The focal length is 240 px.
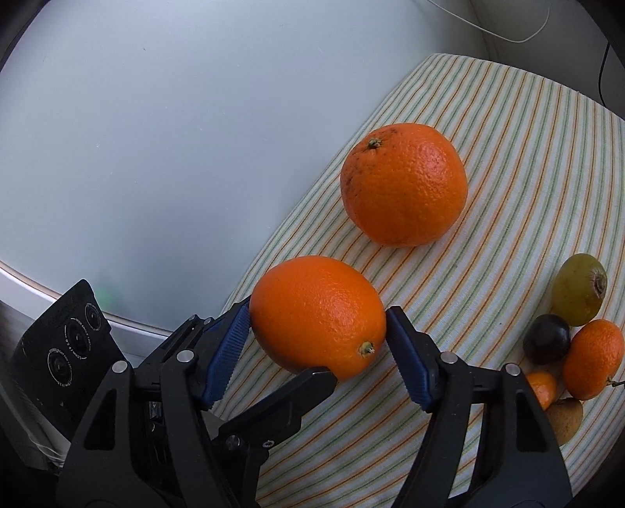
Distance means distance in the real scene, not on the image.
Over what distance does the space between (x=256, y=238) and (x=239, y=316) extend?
0.115 m

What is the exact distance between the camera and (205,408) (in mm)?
56

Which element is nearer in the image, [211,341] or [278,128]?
[211,341]

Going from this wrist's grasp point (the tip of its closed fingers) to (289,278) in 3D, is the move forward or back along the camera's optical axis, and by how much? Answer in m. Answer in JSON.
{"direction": "back", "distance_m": 0.028}

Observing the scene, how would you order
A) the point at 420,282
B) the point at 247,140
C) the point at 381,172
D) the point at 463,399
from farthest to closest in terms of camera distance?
the point at 247,140 → the point at 420,282 → the point at 381,172 → the point at 463,399

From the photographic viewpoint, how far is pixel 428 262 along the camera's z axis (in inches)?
4.97

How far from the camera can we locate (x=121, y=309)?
15.5 centimetres

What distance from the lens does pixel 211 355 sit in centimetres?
7.0

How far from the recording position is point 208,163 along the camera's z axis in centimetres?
14.8

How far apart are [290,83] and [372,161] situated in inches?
3.91

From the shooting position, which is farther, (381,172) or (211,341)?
(381,172)

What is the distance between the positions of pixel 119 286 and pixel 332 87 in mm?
238

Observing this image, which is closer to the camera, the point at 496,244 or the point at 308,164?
the point at 496,244

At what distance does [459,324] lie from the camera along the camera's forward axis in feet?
0.335

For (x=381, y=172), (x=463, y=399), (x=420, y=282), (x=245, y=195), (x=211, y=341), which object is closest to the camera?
(x=463, y=399)

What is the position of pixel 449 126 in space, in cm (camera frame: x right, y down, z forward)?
(10.3, -9.1, 14.6)

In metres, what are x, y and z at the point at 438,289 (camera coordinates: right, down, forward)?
(0.068, 0.023, 0.117)

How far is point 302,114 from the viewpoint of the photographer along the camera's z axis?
0.544 feet

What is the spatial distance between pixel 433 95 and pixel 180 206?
22.8 centimetres

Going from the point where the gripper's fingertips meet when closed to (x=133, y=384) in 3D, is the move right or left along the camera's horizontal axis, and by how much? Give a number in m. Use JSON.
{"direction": "left", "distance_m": 0.060}

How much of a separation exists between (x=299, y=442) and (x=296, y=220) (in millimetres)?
174

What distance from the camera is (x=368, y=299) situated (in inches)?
3.77

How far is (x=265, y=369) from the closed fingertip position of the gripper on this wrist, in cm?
7.4

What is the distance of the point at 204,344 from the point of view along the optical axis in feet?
0.248

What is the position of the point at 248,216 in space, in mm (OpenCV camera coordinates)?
(-53, -24, 188)

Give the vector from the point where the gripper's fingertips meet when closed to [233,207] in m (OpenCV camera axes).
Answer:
(-0.063, -0.066, 0.047)

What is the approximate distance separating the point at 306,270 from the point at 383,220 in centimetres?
4.3
